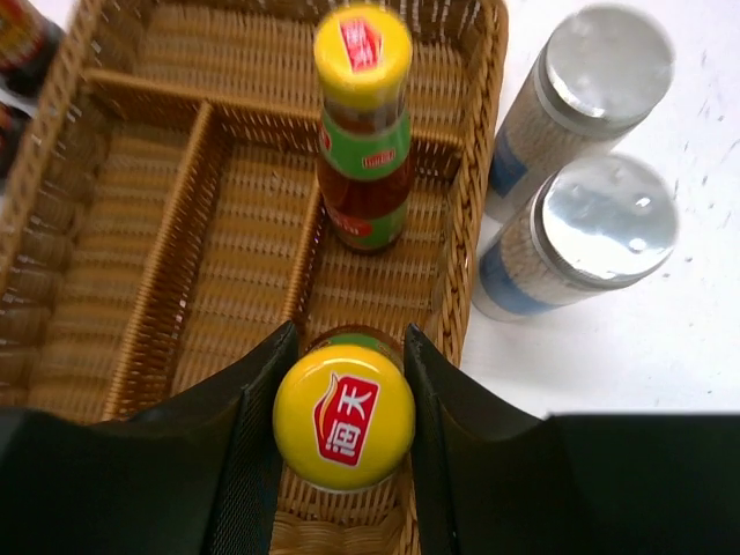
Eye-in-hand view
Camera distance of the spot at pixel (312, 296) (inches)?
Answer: 12.8 inches
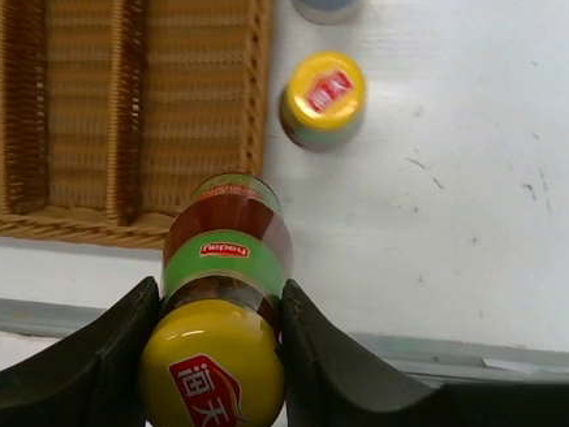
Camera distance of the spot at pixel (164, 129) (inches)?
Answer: 16.0 inches
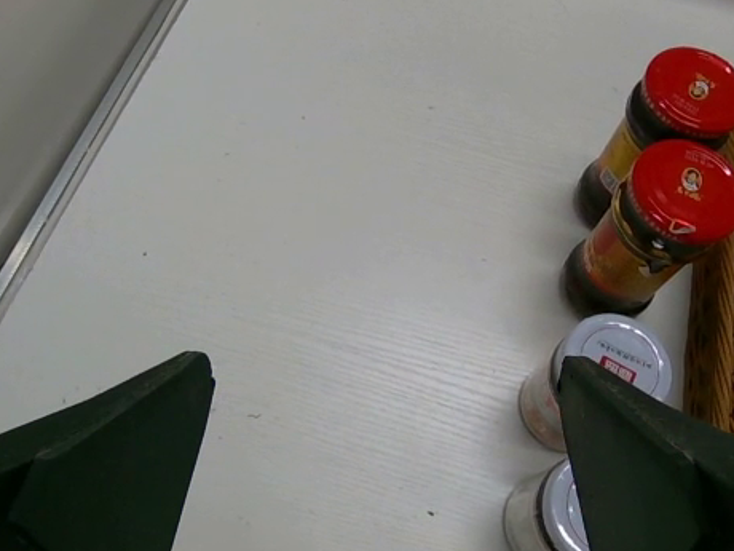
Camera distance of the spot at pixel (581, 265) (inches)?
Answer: 16.5 inches
